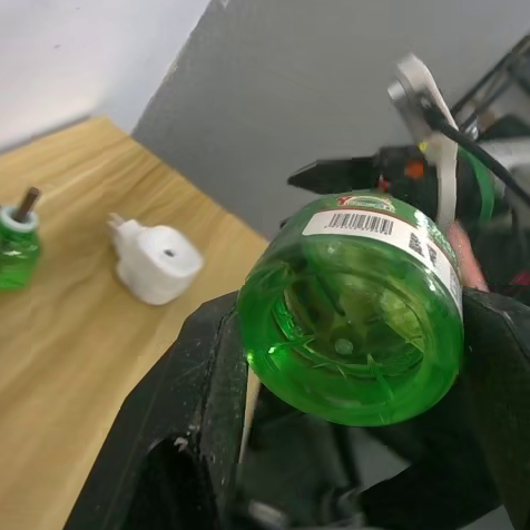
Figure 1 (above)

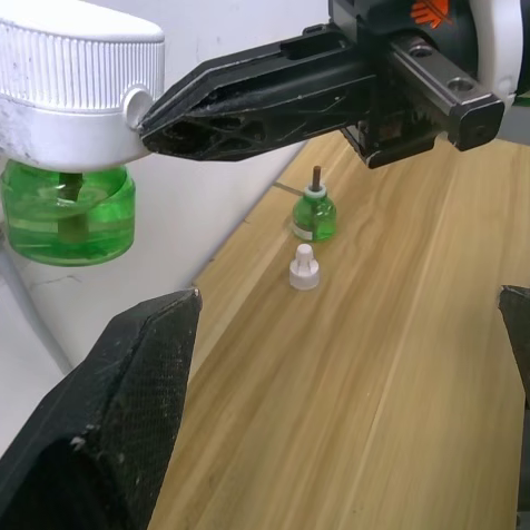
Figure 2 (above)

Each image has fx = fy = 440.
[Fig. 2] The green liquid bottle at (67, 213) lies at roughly 14.0 cm from the camera.
